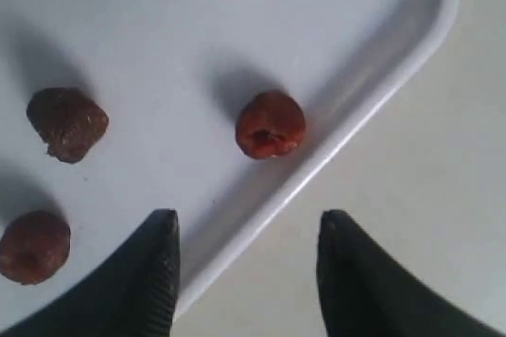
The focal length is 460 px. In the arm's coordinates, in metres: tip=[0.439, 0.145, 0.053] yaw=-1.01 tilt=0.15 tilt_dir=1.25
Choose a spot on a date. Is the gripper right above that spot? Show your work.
Date: pixel (271, 124)
Going straight down, the gripper lands at: (265, 158)
Gap right in the picture: about 0.002 m
Gap up in the picture: about 0.019 m
Picture right, in the arm's axes = (cos(yaw), sin(yaw)) = (cos(-1.01), sin(-1.01)) = (0.532, -0.847)
Picture up, in the arm's axes = (-sin(yaw), cos(yaw)) = (0.847, 0.532)
Move = gap right * picture right + gap up * picture up = 0.002 * (0.532, -0.847) + 0.019 * (0.847, 0.532) = (0.017, 0.008) m
Goal = tip + move = (0.439, 0.145) + (0.017, 0.008) = (0.456, 0.153) m
Distance to move = sqrt(0.017^2 + 0.008^2) = 0.019 m
Lined up (within 0.02 m)? 0.019 < 0.02, so yes
